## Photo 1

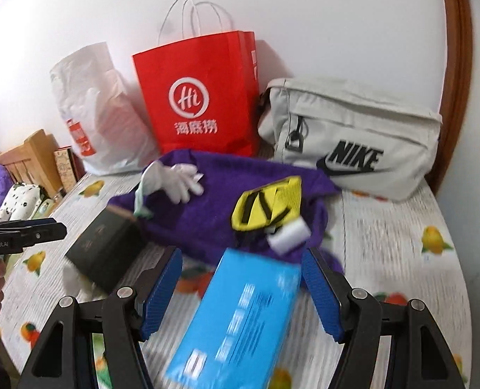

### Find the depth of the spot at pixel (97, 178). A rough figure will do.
50 cm

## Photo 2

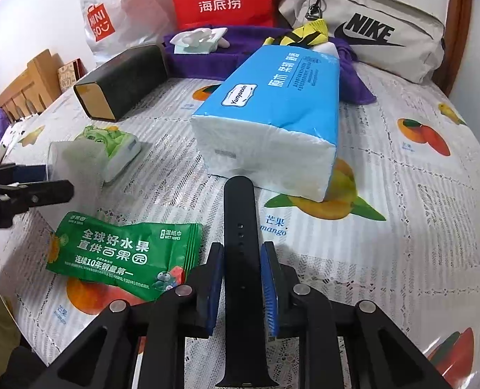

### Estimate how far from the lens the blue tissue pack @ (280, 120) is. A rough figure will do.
11 cm

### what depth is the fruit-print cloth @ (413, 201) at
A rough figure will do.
13 cm

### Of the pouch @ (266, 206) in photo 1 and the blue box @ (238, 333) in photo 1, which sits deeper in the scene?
the pouch

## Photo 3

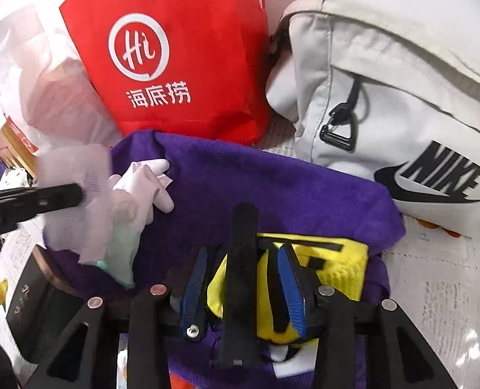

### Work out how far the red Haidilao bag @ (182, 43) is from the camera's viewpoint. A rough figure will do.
16 cm

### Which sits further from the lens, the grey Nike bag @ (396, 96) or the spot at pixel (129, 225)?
the spot at pixel (129, 225)

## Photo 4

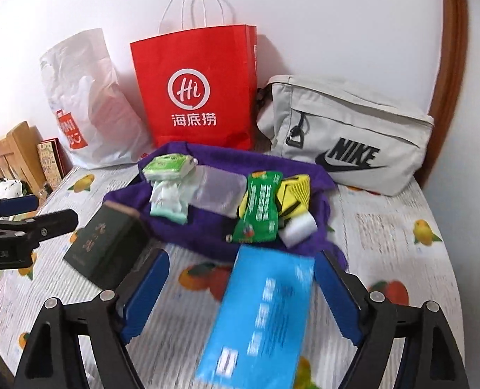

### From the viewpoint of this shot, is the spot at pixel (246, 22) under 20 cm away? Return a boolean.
false

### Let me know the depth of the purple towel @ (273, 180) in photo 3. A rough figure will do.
22 cm

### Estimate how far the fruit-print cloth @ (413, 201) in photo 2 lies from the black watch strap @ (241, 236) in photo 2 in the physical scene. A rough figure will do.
14 cm

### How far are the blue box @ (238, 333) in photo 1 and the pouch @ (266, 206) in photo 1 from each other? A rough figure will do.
17 cm

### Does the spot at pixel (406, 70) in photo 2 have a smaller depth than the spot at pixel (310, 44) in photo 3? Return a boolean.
false

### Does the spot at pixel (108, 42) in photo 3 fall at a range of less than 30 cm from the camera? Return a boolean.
true

